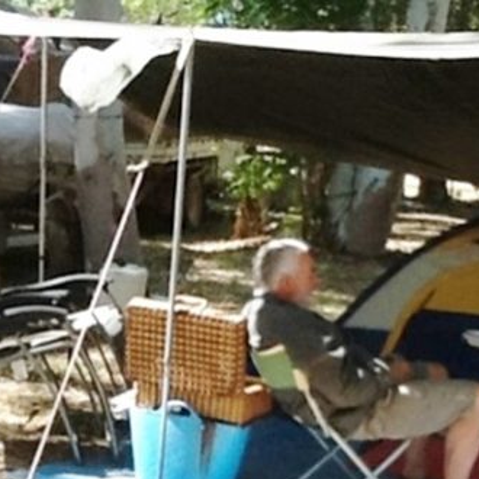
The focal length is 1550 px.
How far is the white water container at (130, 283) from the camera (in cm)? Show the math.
Edges: (122, 264), (122, 308)
Real size: about 21.3 cm
Apparent size = 308 - 264 = 44 px
Distance = focal length * real size / apparent size = 1550 * 21.3 / 44 = 750.3 cm
